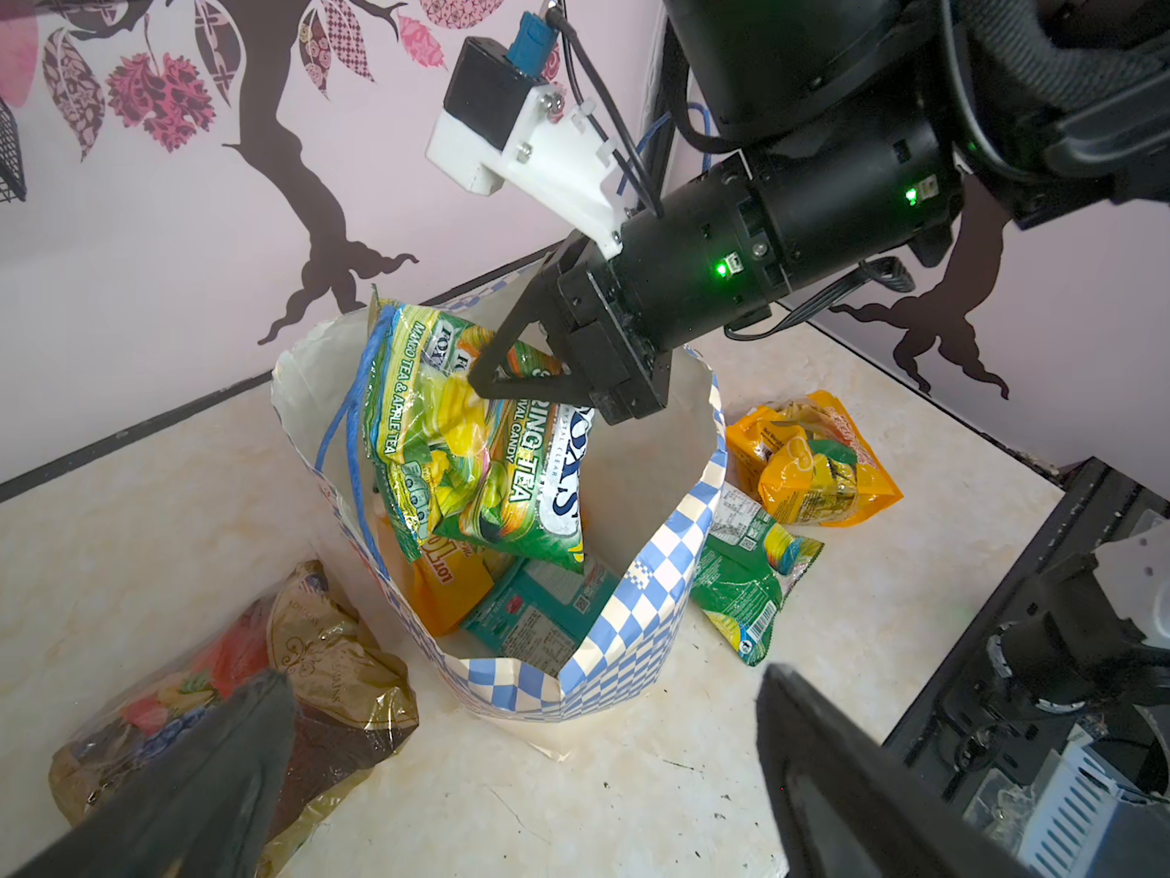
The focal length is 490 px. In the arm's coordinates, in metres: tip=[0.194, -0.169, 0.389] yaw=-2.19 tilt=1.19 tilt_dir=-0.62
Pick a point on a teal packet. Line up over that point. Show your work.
Teal packet: at (542, 608)
Where the gripper would land: (520, 833)
Error right in the picture ≈ 0.022 m
Error up in the picture ≈ 0.152 m
Picture right, in the arm's axes = (cos(yaw), sin(yaw)) = (cos(-2.19), sin(-2.19)) = (-0.580, -0.814)
Picture up, in the arm's axes = (-sin(yaw), cos(yaw)) = (0.814, -0.580)
Move = error right × picture right + error up × picture up = 0.022 × (-0.580, -0.814) + 0.152 × (0.814, -0.580) = (0.111, -0.106) m
New position = tip + move = (0.194, -0.169) + (0.111, -0.106) = (0.305, -0.275) m
Length of the move = √(0.111² + (-0.106)²) = 0.153 m
Already lined up (within 0.02 m)? 0.153 ≥ 0.02, so no
